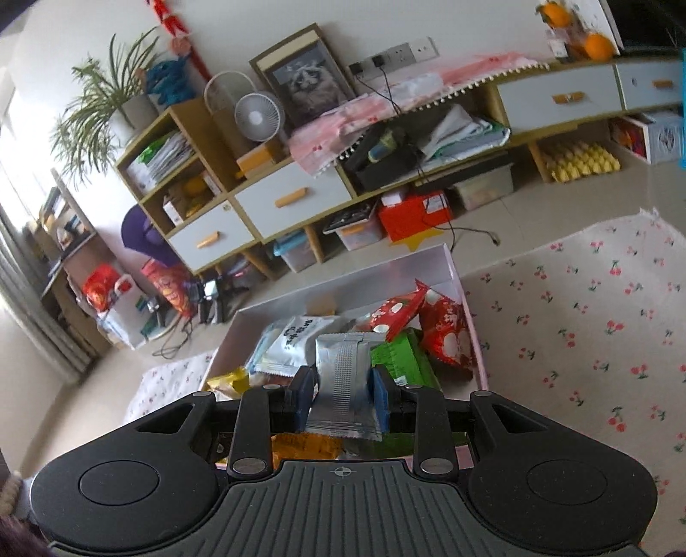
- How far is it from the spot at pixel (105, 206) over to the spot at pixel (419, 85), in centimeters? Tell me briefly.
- From the spot at pixel (105, 206) to the spot at pixel (419, 85) it is 170.1 centimeters.
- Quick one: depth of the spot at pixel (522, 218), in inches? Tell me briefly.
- The distance from the camera to the spot at pixel (522, 218) is 33.1 inches.
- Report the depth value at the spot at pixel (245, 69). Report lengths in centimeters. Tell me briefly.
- Along the camera's viewing axis, the spot at pixel (245, 69) is 96.2 centimeters out.
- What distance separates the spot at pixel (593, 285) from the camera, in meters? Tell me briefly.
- In this image, the depth of the spot at pixel (593, 285) is roughly 0.217 meters.
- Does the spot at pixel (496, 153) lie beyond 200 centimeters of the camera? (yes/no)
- No
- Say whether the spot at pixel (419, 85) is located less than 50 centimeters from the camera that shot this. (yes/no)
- No
